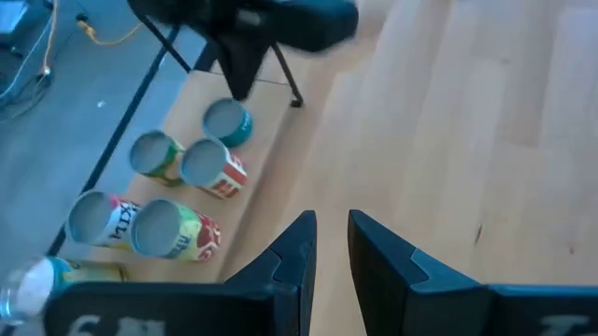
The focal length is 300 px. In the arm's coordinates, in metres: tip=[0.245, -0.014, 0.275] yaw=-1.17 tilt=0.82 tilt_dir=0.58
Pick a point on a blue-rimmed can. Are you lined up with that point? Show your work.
Blue-rimmed can: pixel (227, 117)
Spot straight below the gripper: (355, 289)
Gap right in the picture ~ -0.155 m
Gap up in the picture ~ 0.220 m
Picture right, in the arm's axes = (cos(yaw), sin(yaw)) = (cos(-1.17), sin(-1.17)) = (0.390, -0.921)
Picture up, in the arm's axes = (-sin(yaw), cos(yaw)) = (0.921, 0.390)
Move = gap right * picture right + gap up * picture up = -0.155 * (0.390, -0.921) + 0.220 * (0.921, 0.390) = (0.142, 0.229) m
Goal = tip + move = (0.245, -0.014) + (0.142, 0.229) = (0.387, 0.215) m
Length of the move = sqrt(0.142**2 + 0.229**2) = 0.269 m
Lined up (within 0.02 m)? 0.269 >= 0.02, so no
